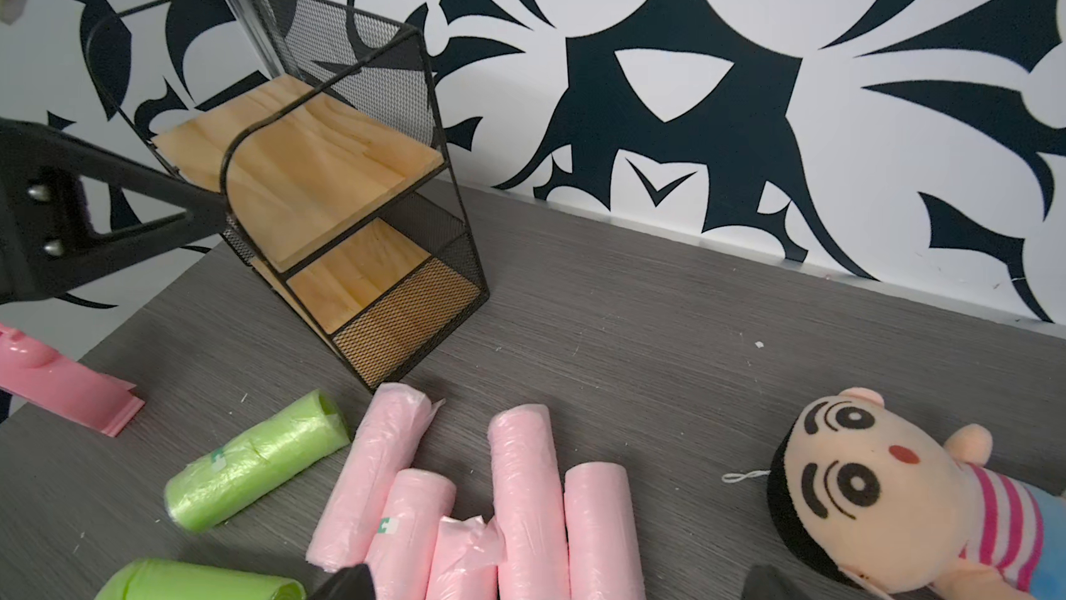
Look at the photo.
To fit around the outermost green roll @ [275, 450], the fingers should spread 5.1 cm.
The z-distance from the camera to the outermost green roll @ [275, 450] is 35.9 cm.
